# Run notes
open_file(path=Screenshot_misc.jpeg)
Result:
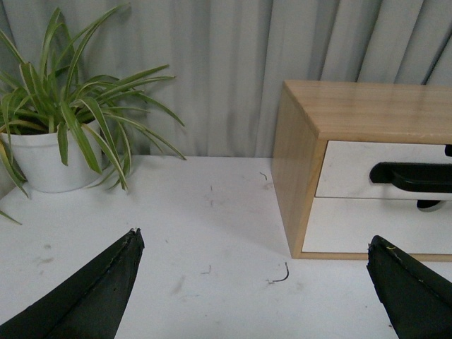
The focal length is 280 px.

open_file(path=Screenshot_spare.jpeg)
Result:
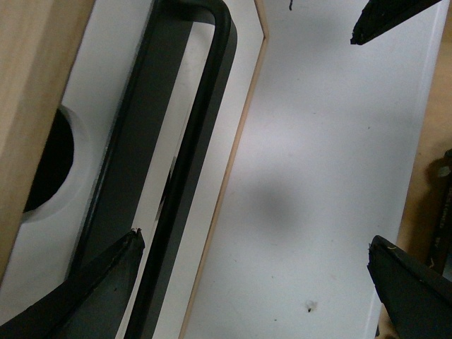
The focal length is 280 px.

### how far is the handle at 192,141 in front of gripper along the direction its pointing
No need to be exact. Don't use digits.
Twenty-eight millimetres.

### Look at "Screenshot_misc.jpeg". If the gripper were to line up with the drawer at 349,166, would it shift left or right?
Right.

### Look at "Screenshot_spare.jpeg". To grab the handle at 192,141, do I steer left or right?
Left.

